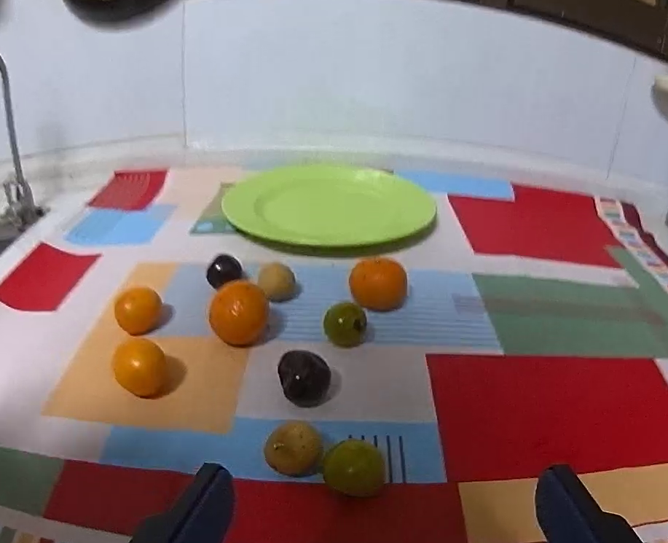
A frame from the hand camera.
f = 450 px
Could you work out the distance between the fruits near x=240, y=313 and the surface at x=557, y=11 (inches)? 23.2
What's the depth to the surface at x=655, y=376 (inches)? 10.4
please estimate depth for the fruits near x=240, y=313
Measure in inches. 10.7
Less than 32 in between the lens and the surface at x=483, y=125? True or false? true
Report the depth value at the surface at x=524, y=285. Measure in inches. 14.4
Determine whether the surface at x=103, y=505 is positioned farther from the camera than the surface at x=557, y=11. True or false? false
What depth would a depth sensor at the camera report for the surface at x=106, y=326 (inches)? 11.8
Please report the distance between the lens and the surface at x=512, y=533. Measure in inches. 6.6
